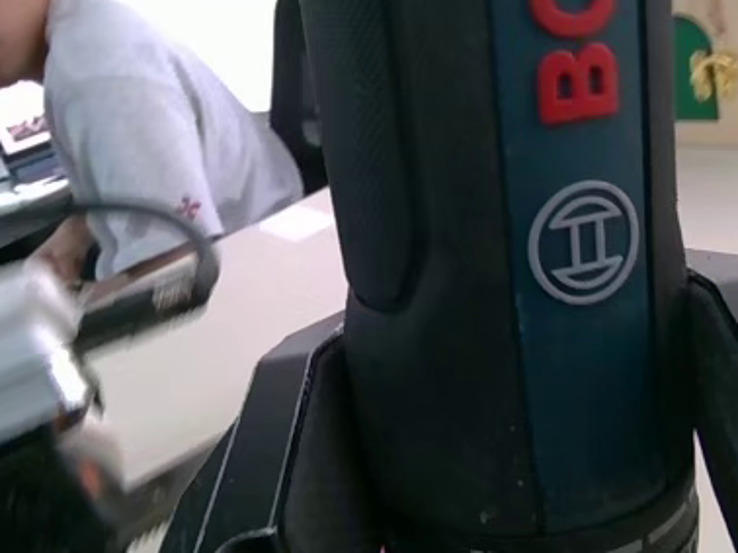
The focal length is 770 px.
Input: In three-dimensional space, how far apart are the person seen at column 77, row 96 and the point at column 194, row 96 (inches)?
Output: It's about 5.0in.
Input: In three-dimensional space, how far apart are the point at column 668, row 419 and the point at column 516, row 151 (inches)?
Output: Best guess: 1.3in.
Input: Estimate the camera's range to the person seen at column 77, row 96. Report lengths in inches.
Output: Looks like 34.8in.
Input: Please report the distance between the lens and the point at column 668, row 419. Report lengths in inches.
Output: That's 3.0in.
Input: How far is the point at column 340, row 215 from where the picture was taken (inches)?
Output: About 3.1in from the camera.
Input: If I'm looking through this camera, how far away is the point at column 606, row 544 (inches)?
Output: Estimated at 3.0in.
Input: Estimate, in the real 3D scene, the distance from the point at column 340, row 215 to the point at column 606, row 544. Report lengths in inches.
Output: About 1.7in apart.
